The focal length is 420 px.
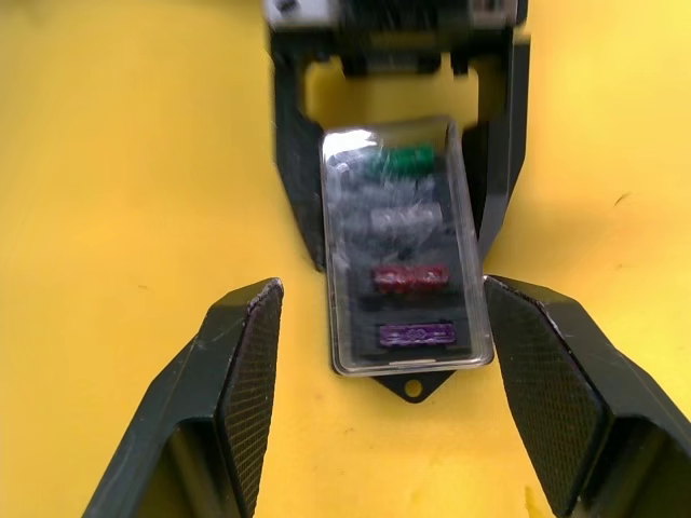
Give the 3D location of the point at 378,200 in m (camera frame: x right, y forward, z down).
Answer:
(0.010, 0.128, -0.016)

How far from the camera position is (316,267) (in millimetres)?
144

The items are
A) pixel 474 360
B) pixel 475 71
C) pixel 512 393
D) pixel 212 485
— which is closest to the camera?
pixel 212 485

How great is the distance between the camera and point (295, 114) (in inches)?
5.60

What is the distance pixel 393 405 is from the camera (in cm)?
13.5

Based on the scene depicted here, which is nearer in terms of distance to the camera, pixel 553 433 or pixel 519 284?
pixel 553 433

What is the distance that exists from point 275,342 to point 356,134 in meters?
0.067

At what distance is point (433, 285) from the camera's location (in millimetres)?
124

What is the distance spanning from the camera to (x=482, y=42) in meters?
0.133

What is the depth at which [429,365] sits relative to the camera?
122mm

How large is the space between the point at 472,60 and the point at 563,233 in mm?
67

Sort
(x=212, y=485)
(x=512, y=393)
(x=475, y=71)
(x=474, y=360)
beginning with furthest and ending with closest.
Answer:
(x=475, y=71) > (x=474, y=360) > (x=512, y=393) > (x=212, y=485)

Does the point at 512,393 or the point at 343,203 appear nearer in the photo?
the point at 512,393

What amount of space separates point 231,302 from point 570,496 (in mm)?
66

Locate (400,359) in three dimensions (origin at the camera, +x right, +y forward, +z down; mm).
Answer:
(15, 123, 30)

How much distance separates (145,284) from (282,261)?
47 millimetres

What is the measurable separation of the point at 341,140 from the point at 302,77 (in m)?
0.031

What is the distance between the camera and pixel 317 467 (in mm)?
128

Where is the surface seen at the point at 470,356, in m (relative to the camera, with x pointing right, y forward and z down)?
(0.035, 0.120, 0.029)

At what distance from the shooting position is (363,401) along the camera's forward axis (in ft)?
0.442

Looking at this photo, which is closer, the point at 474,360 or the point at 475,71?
the point at 474,360

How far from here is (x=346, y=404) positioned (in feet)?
0.441

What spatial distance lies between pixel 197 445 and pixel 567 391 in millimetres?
57
